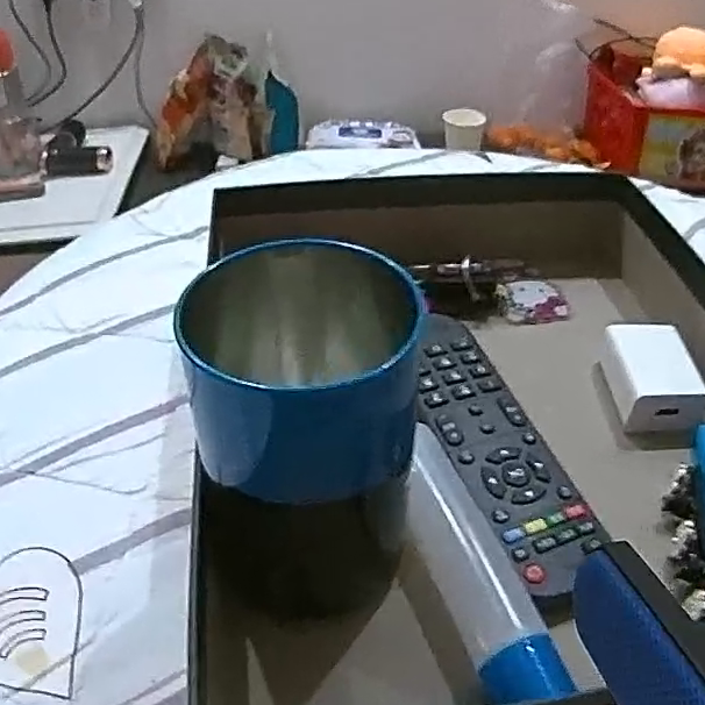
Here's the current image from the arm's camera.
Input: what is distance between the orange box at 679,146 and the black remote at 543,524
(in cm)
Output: 107.4
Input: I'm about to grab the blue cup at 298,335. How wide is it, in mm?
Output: 59
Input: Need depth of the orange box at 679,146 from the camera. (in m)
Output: 1.042
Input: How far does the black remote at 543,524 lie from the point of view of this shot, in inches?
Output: 9.5
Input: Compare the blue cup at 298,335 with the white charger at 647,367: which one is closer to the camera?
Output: blue cup
